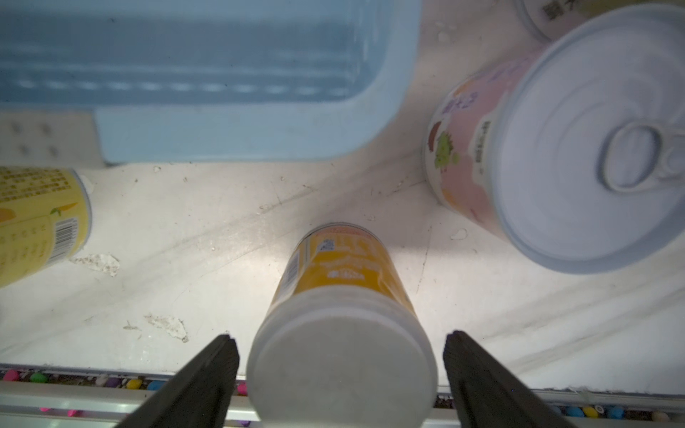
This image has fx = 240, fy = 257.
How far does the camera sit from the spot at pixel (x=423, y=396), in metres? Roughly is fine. 0.08 metres.
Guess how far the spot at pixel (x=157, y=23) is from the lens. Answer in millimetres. 118 millimetres.
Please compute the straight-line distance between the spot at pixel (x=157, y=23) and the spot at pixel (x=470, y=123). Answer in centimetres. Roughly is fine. 15 centimetres.
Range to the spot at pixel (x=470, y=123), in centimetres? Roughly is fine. 9 centimetres.
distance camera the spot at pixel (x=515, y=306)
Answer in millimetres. 159 millimetres.
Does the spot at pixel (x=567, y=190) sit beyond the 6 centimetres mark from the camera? Yes.
